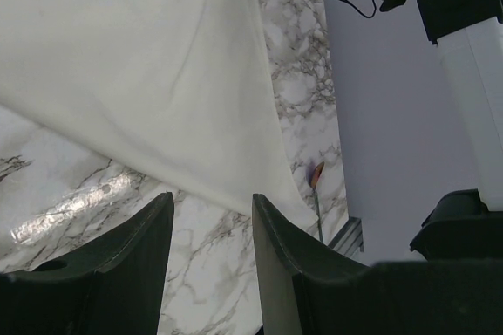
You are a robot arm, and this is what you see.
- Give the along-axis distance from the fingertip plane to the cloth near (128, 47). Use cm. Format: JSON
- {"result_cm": 21.4}
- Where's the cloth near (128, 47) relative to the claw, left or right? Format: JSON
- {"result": "left"}
